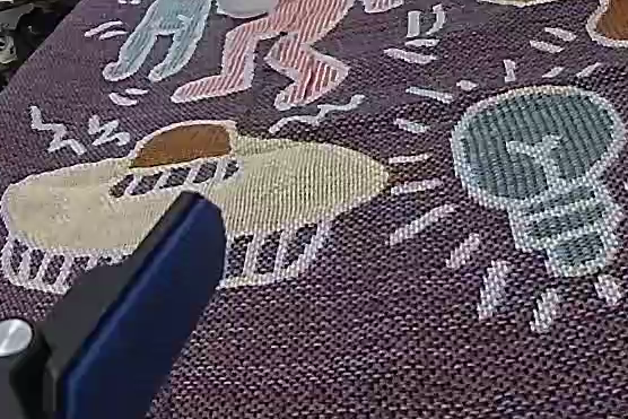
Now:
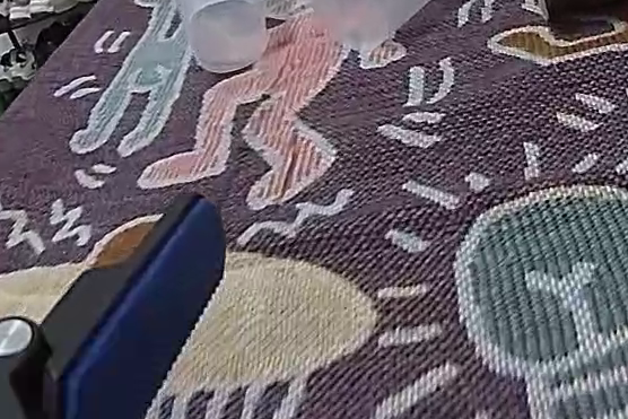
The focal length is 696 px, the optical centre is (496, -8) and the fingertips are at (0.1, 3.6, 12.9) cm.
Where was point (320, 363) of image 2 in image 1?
[343, 209]
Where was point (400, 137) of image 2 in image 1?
[402, 57]
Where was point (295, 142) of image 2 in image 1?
[312, 64]
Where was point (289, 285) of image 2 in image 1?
[315, 158]
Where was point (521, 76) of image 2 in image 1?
[501, 14]
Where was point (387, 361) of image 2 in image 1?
[398, 204]
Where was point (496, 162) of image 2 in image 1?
[481, 72]
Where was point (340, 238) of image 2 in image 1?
[356, 125]
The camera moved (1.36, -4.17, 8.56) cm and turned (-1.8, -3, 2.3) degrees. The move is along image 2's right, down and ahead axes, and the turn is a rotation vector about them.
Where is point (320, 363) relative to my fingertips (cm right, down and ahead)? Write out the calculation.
Same point in image 1: (343, 209)
Lens distortion: too large to triangulate
Estimated depth ~ 21.8 cm
Right of the camera ~ -6.3 cm
Down from the camera ~ 13.3 cm
From the fingertips = (right, down, depth) - fingertips = (-6.3, 13.3, 21.8) - (0.1, 3.6, 12.9) = (-6.4, 9.7, 8.9) cm
Would the fingertips close on that exact spot? no
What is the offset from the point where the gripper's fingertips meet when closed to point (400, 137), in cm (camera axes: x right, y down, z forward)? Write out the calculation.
Same point in image 1: (402, 57)
Lens distortion: small
With the camera's turn undone = (402, 57) rotated by (1.8, 3, -2.3) degrees = (441, 38)
Parallax in y = 38 - 137 = -99 px
Pixels from centre = 38 - (-8) = 46 px
Depth = (focal length * move down - pixels from centre * move ahead) / parallax = (696 * (-4.17) - 46 * 8.56) / (-99) = (-2902.32 - 393.76) / (-99) = -3296.08 / (-99) = 33.3 cm
Right of the camera = (x - centre x) * depth / focal length = (400 - 496) * 33.3 / 696 = -4.6 cm
Down from the camera = (y - centre y) * depth / focal length = (137 - (-8)) * 33.3 / 696 = 6.9 cm
From the fingertips = (right, down, depth) - fingertips = (-4.6, 6.9, 33.3) - (0.1, 3.6, 12.9) = (-4.7, 3.3, 20.4) cm
Would the fingertips close on that exact spot? no
